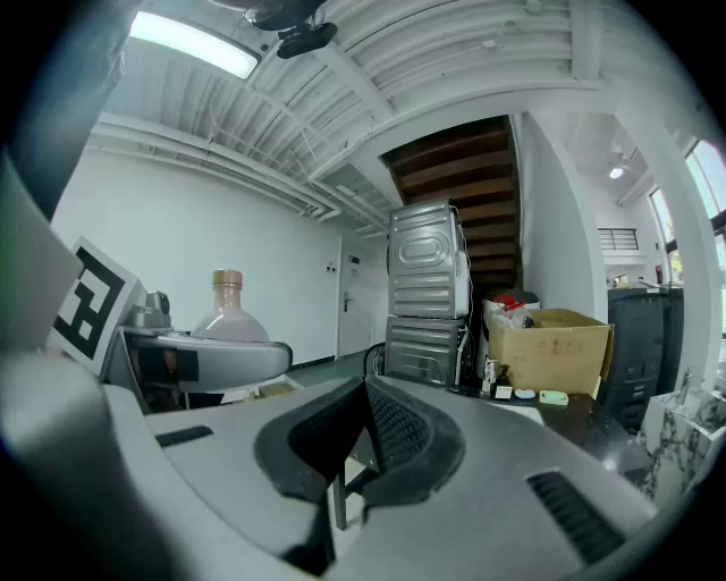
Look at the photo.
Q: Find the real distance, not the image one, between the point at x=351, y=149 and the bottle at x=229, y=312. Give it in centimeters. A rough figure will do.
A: 175 cm.
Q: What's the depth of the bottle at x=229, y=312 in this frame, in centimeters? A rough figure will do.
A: 12 cm.
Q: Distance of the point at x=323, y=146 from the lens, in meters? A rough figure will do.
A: 1.51 m.
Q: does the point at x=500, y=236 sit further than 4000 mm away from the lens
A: No.
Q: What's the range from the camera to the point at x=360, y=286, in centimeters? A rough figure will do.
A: 322 cm.
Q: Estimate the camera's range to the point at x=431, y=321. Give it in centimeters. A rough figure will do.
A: 106 cm.
